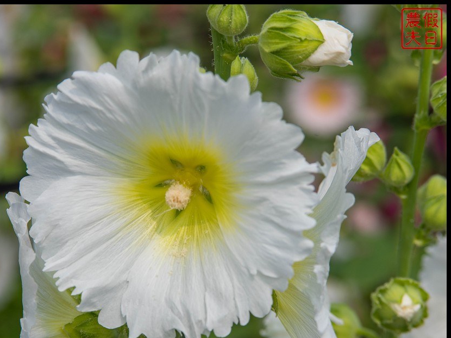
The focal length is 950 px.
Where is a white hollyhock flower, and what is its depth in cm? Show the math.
Position in the image: (133, 178)
Endpoints: (47, 98), (283, 289)
Size in the image = sqrt((283 - 47)^2 + (289 - 98)^2) = 304 px
True size: about 9.8 cm
Depth = focal length * true size / size in the image = 950 * 9.8 / 304 = 30.6 cm
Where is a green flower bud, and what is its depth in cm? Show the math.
Position in the image: (302, 44)
Endpoints: (259, 43), (350, 45)
Size in the image = sqrt((350 - 259)^2 + (45 - 43)^2) = 91 px
True size: about 3.1 cm
Depth = focal length * true size / size in the image = 950 * 3.1 / 91 = 32.4 cm
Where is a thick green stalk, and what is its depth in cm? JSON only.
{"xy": [409, 202], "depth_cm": 38.6}
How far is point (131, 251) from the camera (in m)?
0.321
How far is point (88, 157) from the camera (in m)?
0.315
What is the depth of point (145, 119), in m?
0.308
